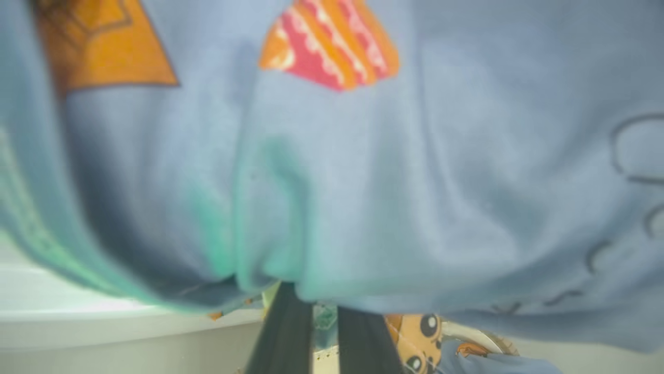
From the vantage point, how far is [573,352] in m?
0.360

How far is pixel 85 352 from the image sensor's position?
27.9cm

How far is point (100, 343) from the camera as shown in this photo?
27.9cm

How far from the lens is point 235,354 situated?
295 millimetres

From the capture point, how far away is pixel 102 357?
0.280m
